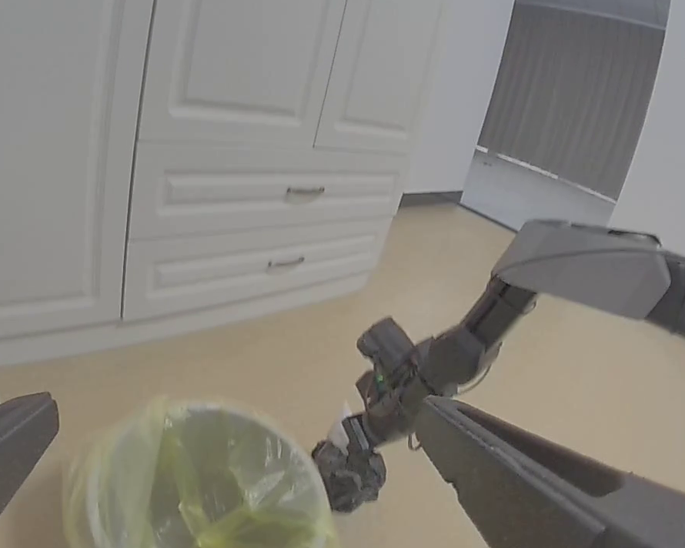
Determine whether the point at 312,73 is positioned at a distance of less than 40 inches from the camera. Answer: yes
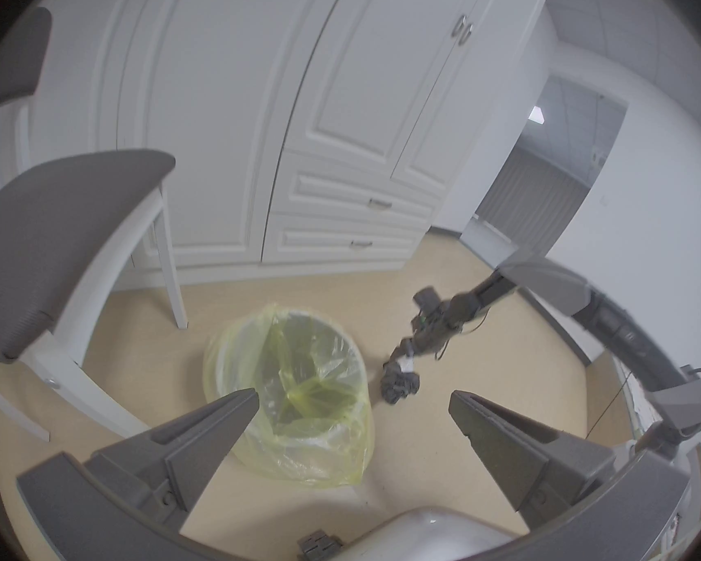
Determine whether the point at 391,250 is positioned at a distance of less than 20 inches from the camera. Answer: no
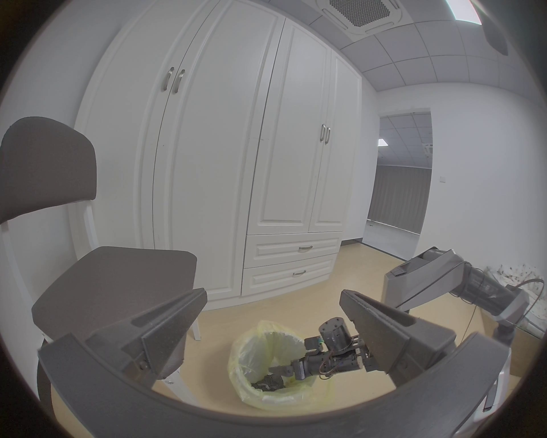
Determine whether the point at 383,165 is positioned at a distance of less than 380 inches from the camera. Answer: yes
